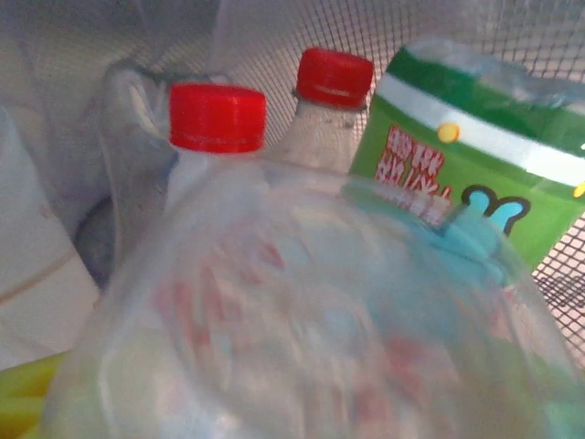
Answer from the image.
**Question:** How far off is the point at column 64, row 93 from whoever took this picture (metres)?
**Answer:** About 0.143 metres.

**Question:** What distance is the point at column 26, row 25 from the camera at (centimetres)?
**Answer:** About 12.1 centimetres.

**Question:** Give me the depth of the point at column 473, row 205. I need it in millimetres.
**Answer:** About 83 millimetres.

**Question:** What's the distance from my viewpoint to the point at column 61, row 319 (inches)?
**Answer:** About 4.5 inches.

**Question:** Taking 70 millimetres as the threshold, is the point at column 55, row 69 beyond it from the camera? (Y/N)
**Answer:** Y.

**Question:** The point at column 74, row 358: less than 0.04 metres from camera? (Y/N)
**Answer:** N.

